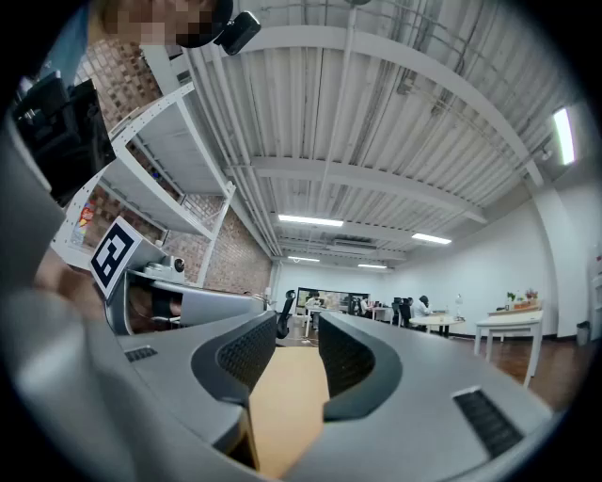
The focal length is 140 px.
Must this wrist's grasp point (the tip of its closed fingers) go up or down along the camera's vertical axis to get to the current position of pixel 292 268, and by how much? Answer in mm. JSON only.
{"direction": "down", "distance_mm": 906}

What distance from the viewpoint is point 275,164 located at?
179.3 cm

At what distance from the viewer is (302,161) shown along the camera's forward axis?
181.5 cm

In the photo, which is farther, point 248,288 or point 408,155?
point 248,288

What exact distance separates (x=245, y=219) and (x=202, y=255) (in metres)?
1.289

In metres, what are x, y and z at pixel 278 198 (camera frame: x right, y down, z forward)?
(-0.460, -0.848, 2.795)

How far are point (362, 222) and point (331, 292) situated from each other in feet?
8.694

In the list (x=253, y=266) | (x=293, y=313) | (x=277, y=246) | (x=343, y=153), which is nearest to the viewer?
(x=343, y=153)

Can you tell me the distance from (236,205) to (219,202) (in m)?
0.496

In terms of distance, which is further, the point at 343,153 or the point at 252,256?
the point at 252,256

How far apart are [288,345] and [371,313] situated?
346.8 cm

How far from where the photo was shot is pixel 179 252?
125.7 centimetres

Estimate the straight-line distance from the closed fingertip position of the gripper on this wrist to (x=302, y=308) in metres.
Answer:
5.320

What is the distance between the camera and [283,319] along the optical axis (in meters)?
2.002

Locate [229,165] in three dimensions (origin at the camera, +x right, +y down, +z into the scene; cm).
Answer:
(-90.2, -94.2, 155.8)

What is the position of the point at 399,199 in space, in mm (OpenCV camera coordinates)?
(1800, -750, 2254)

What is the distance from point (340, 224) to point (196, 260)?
220.9 cm

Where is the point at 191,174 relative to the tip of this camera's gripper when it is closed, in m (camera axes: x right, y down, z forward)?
(-0.868, -0.572, 0.794)

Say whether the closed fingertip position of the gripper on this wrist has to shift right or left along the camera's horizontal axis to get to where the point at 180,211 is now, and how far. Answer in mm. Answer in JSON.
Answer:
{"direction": "left", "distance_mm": 672}

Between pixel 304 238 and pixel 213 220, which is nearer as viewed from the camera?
pixel 213 220

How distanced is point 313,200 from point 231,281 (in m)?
2.246

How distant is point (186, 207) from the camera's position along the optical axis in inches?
49.88

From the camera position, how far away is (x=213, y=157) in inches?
59.32

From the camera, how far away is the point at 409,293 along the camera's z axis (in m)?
3.621

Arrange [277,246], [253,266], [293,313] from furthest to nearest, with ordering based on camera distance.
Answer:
1. [293,313]
2. [277,246]
3. [253,266]

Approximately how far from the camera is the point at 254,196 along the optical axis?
101.58 inches

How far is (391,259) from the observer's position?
4.439 m
